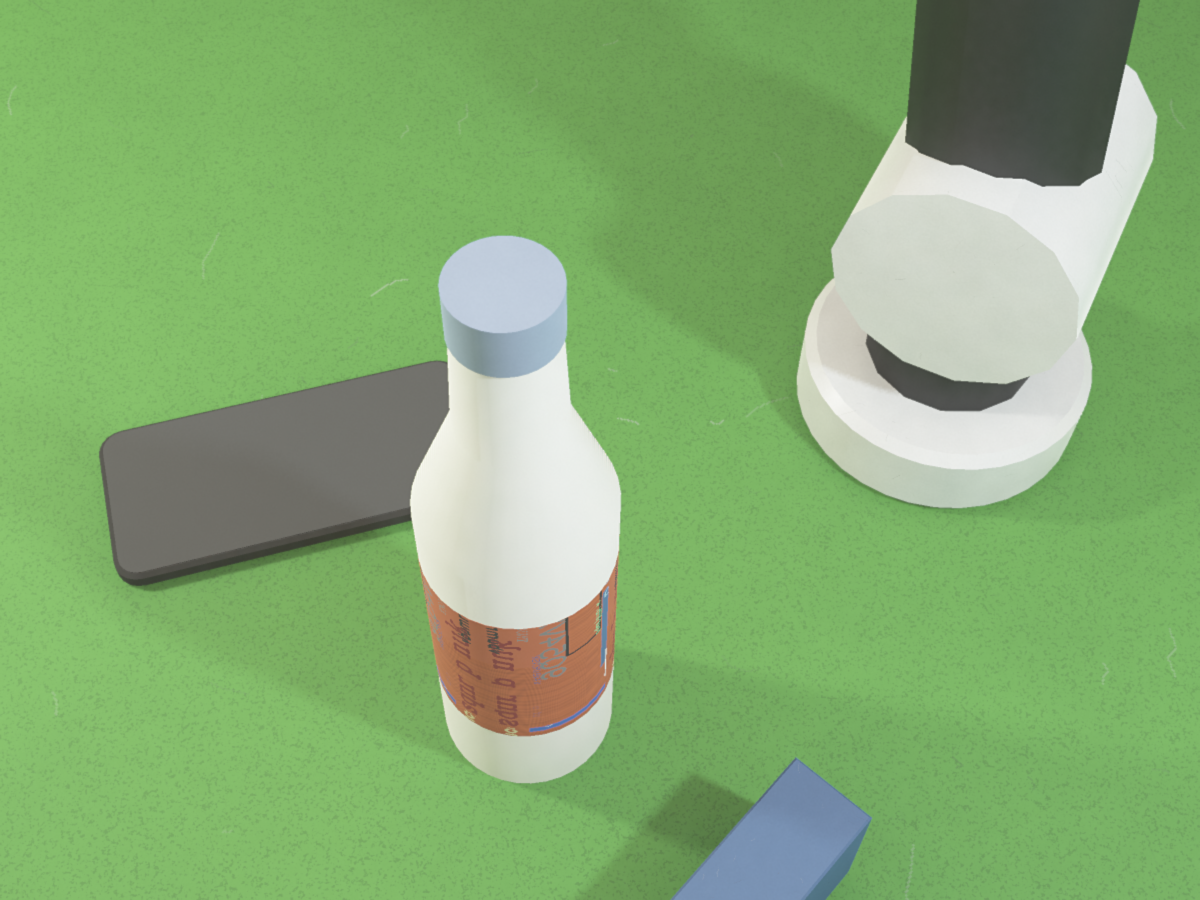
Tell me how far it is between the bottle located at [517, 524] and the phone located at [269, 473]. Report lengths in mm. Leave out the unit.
218
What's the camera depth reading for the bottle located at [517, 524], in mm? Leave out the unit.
400
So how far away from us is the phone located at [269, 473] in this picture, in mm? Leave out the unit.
590
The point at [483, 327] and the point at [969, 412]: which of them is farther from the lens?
point at [969, 412]
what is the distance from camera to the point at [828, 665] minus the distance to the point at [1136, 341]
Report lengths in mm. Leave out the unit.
-88
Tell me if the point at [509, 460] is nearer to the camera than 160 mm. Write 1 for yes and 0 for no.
0
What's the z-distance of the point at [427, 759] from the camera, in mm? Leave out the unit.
532
